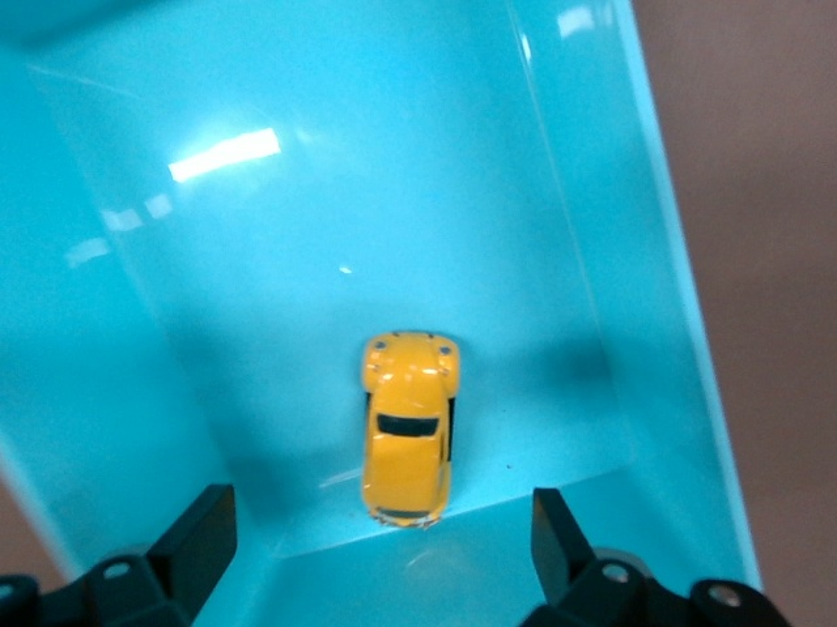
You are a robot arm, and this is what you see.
Based on the photo, the length of the car located at [411, 369] is estimated at four inches.
Measured in 3D, the distance from the bin located at [249, 188] to the car located at [411, 369] is five inches.
The camera sees the car located at [411, 369] at a depth of ten inches.
